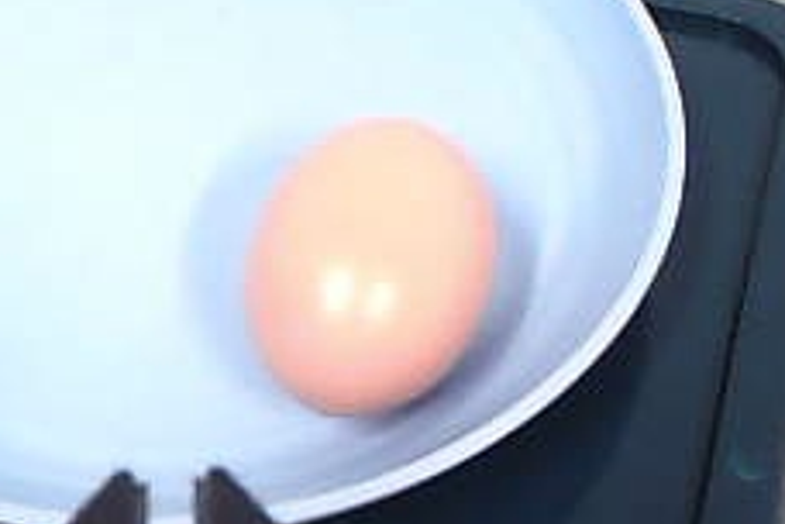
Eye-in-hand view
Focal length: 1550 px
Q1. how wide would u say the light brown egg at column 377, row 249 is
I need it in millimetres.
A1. 43

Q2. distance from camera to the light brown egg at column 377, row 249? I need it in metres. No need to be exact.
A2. 0.27

